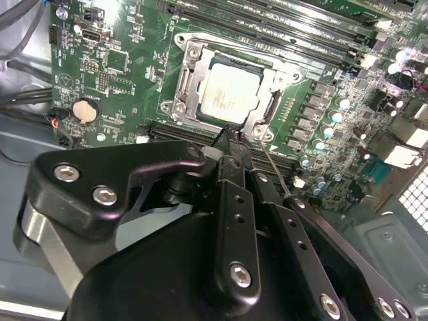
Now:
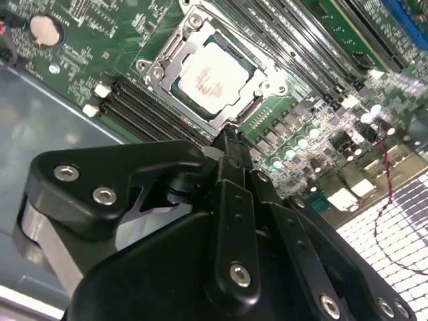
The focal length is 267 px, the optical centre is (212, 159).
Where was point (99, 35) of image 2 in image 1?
[124, 97]
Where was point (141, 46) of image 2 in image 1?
[159, 91]
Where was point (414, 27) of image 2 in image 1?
out of view
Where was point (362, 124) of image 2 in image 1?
[393, 75]
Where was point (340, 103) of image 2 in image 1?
[360, 65]
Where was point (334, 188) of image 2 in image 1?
[387, 149]
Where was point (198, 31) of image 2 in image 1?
[200, 59]
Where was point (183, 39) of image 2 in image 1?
[191, 71]
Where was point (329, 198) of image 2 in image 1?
[386, 160]
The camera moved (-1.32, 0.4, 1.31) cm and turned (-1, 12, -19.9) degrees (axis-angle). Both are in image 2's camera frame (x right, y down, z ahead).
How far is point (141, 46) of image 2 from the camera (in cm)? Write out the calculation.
Same point in image 1: (159, 91)
Lens distortion: small
Without the rotation = (159, 91) rotated by (1, -12, 19.9) degrees = (128, 57)
Disparity in x = 128 - 141 = -13 px
Pixels from centre = 128 - 212 = -84 px
Depth = (focal length * move right - pixels from centre * move ahead) / disparity = (267 * (-1.32) - (-84) * 1.31) / (-13) = (-352.44 - (-110.04)) / (-13) = -242.4 / (-13) = 18.6 cm
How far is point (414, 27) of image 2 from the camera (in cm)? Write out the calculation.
Same point in image 1: out of view, so can't triangulate
Estimated depth ≈ 17.1 cm
